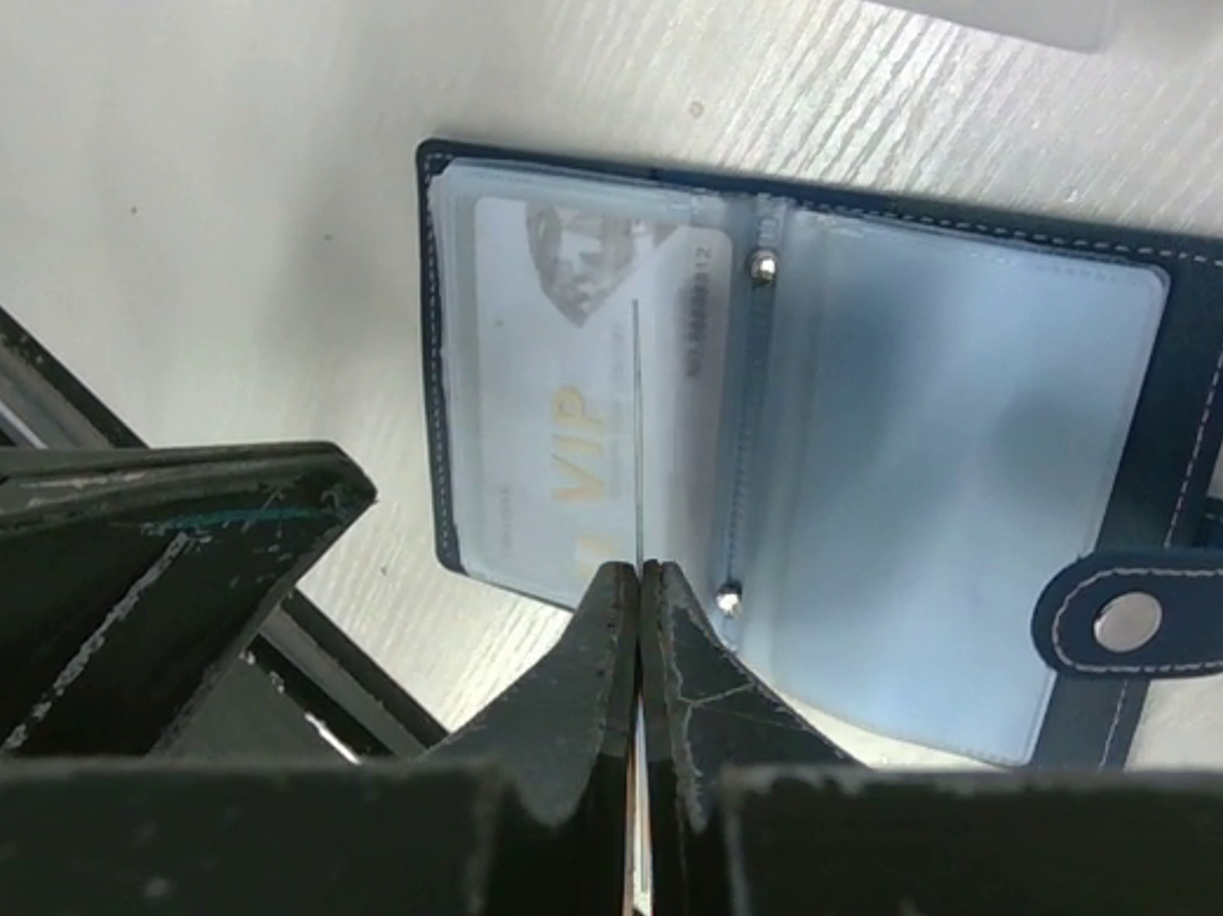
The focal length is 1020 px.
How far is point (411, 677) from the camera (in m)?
0.289
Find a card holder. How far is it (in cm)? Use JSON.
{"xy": [865, 400], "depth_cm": 17.6}
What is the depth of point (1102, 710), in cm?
17.8
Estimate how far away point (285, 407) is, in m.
0.273
